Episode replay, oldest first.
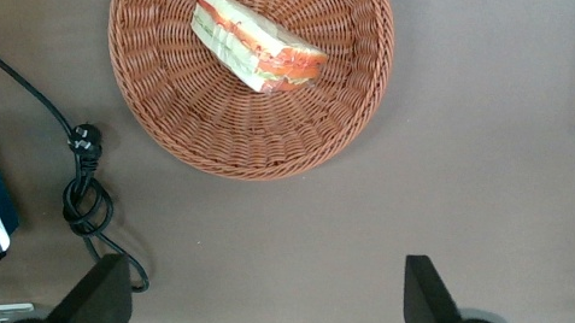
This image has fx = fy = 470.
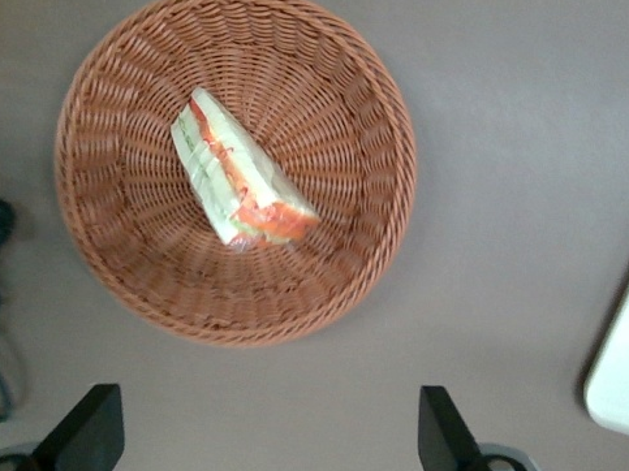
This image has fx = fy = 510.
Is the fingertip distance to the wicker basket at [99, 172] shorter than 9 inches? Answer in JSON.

{"answer": false}

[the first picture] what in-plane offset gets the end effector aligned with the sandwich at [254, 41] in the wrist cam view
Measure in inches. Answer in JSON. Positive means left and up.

{"left_in": 1.3, "up_in": 2.8}

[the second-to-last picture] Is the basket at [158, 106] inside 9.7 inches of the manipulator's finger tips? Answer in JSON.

{"answer": false}

